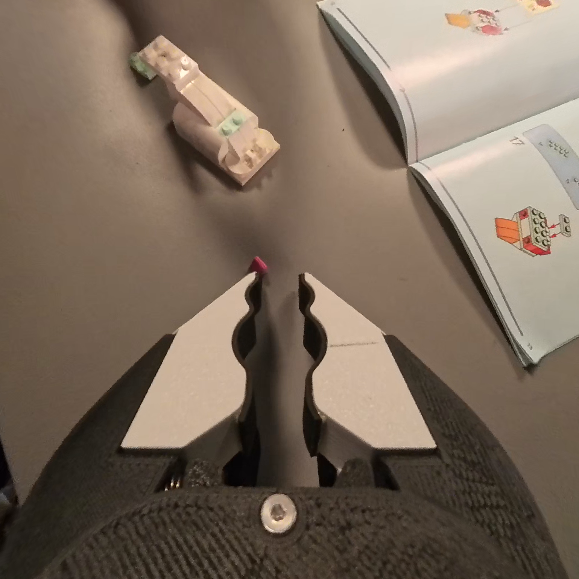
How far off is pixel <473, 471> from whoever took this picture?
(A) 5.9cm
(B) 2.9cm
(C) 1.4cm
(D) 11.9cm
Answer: (A)
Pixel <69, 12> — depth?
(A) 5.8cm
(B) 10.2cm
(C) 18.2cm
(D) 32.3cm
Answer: (C)
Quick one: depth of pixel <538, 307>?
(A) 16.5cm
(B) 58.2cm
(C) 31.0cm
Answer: (A)
